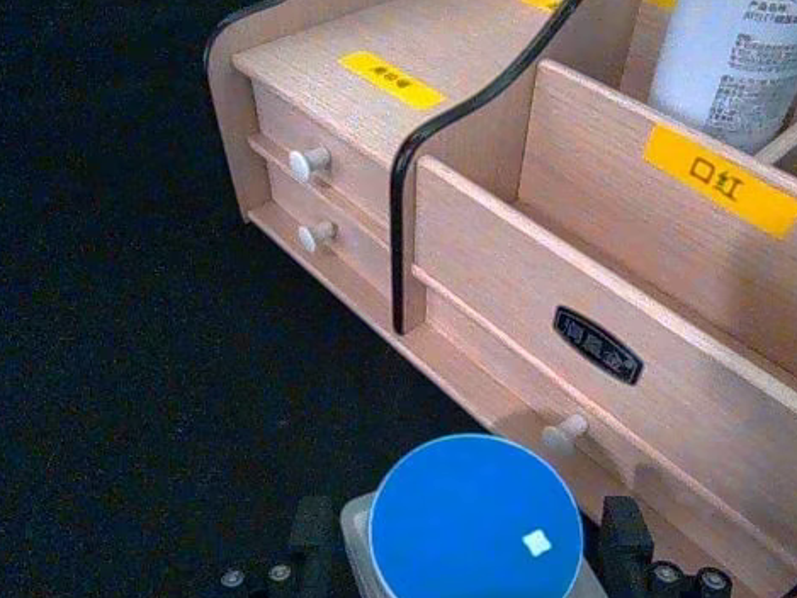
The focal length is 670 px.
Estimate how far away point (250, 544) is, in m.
0.218
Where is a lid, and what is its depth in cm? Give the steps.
Pixel: (476, 530)
Edges: (369, 536), (582, 536)
Span in pixels = 582 − 369 = 213 px
Actual span ≈ 5.2 cm
Depth = focal length × actual span ÷ span in pixels = 670 × 5.2 ÷ 213 = 16.4 cm
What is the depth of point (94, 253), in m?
0.308
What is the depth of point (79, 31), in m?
0.452
